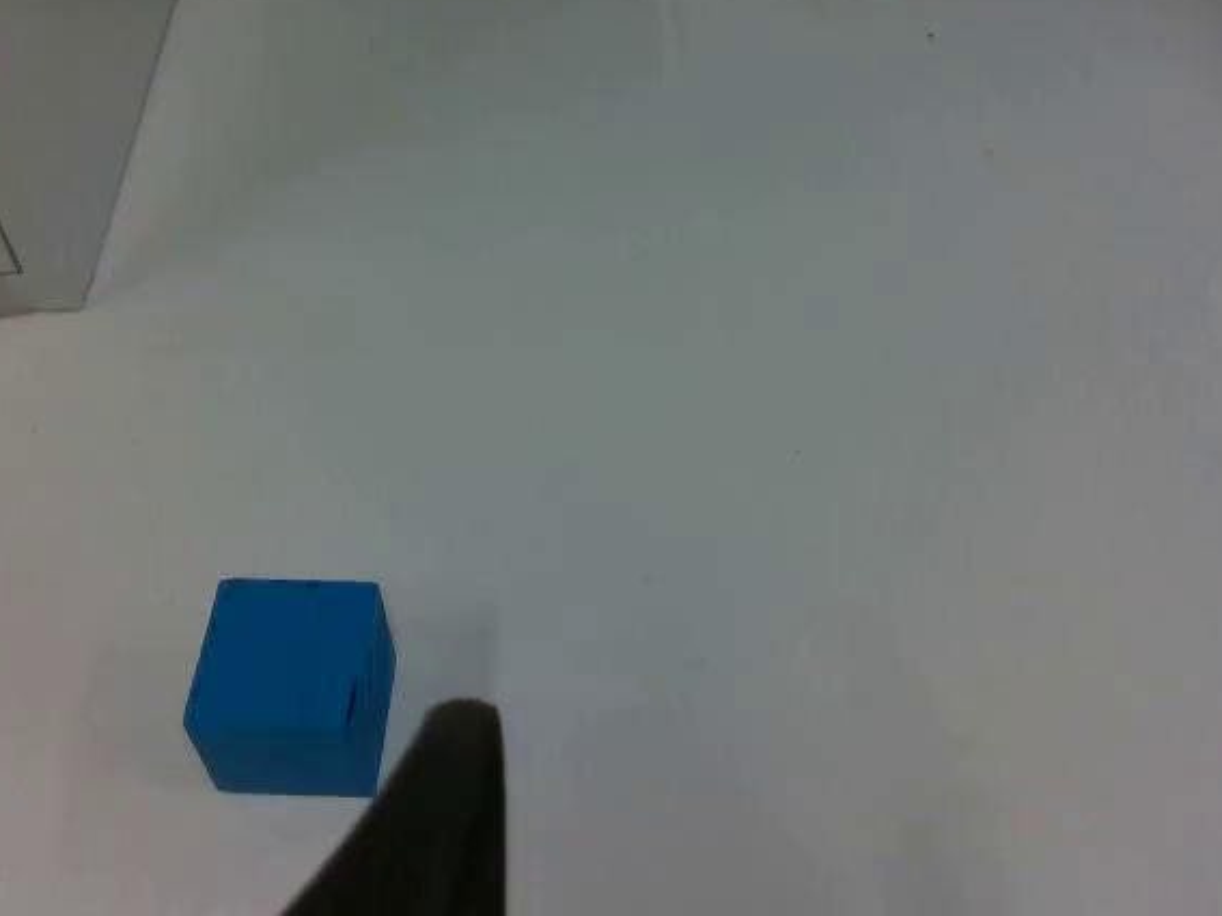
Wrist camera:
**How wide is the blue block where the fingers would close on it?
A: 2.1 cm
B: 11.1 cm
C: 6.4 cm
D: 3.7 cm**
C

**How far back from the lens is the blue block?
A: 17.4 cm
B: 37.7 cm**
B

